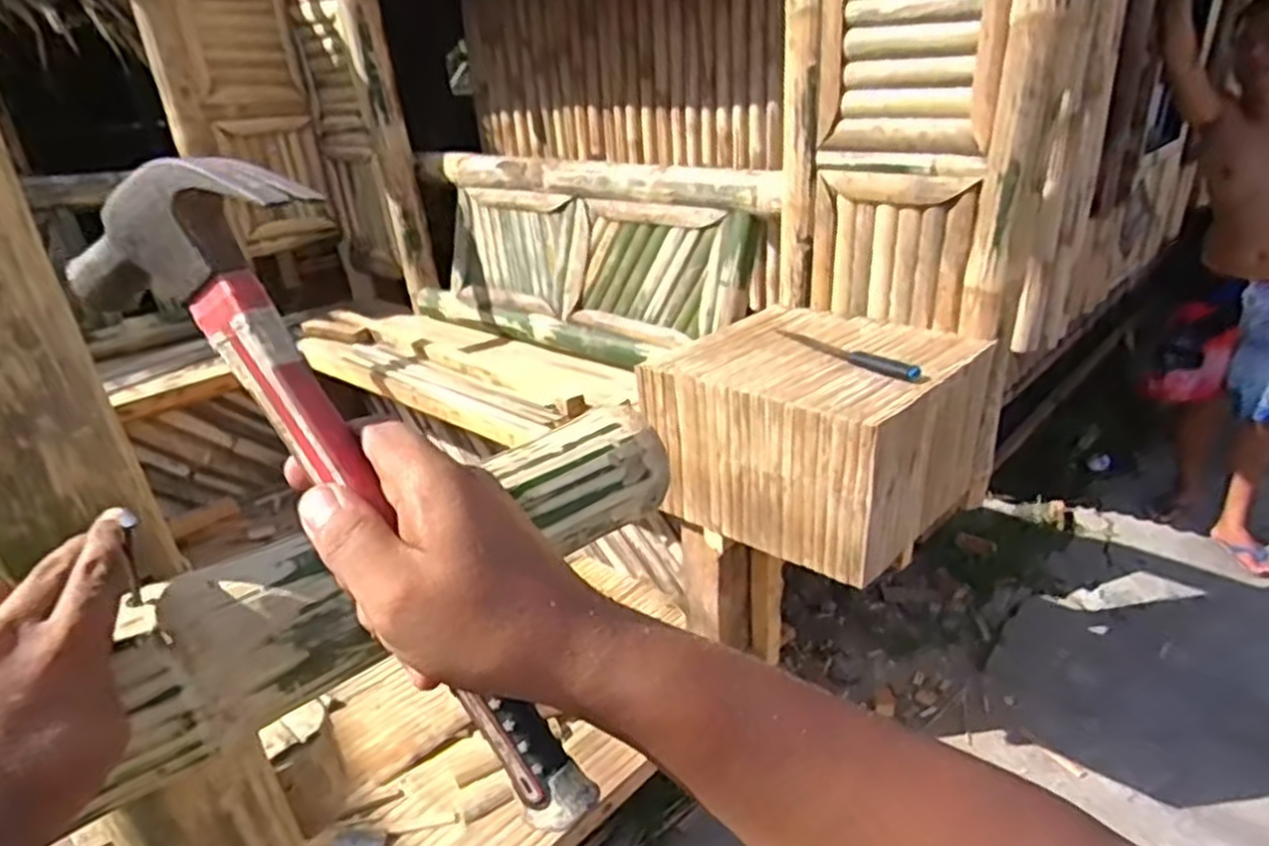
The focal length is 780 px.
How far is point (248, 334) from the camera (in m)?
0.268
